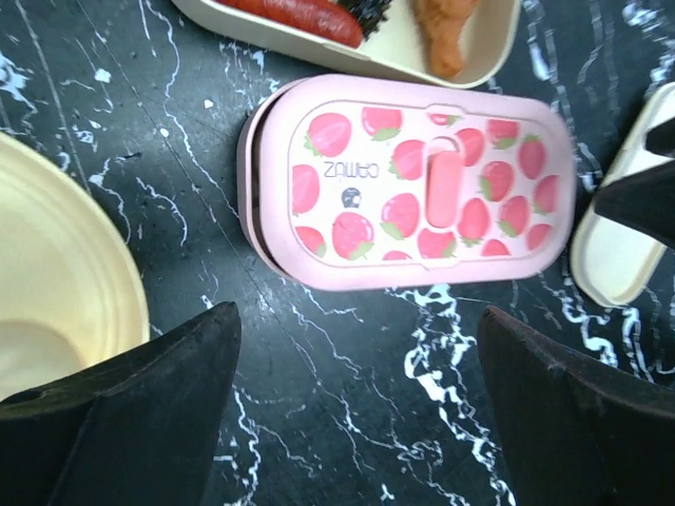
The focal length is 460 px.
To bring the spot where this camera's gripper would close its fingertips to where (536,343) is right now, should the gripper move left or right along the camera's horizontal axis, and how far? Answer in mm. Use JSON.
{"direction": "right", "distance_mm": 39}

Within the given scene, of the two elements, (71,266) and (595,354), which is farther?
(595,354)

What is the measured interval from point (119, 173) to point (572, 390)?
22.4 centimetres

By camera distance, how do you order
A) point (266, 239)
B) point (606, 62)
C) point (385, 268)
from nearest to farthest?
point (266, 239), point (385, 268), point (606, 62)

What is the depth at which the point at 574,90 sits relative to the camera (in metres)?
0.33

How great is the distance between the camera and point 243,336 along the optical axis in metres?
0.27

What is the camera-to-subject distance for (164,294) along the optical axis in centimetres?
24.9

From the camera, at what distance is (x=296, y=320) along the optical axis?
0.912 feet

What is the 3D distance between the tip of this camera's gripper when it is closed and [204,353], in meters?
0.05

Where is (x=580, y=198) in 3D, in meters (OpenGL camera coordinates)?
(0.190, 0.042, -0.344)

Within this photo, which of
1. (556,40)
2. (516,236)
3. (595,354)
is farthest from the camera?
(595,354)

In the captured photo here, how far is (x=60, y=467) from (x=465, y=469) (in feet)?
1.13

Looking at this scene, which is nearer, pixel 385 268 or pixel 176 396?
pixel 176 396

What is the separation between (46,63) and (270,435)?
0.756ft

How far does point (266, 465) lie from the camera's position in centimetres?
28.6

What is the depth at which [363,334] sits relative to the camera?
0.30 meters

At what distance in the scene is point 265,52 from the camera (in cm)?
24.7

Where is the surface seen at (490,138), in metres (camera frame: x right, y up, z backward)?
(0.083, 0.061, -0.241)

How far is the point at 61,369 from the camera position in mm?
213

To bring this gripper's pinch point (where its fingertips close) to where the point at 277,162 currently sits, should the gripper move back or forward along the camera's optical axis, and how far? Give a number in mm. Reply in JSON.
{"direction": "forward", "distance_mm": 56}

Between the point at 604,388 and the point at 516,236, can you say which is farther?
the point at 516,236

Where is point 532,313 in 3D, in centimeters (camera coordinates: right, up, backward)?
(15.2, -4.7, -34.6)

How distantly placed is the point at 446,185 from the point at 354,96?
0.212 feet

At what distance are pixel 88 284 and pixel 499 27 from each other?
0.26 m

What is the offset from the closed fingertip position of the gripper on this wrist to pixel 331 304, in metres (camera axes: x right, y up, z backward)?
(-0.010, -0.013, -0.135)

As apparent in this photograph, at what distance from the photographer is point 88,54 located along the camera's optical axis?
0.721 feet

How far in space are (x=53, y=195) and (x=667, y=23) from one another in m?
0.44
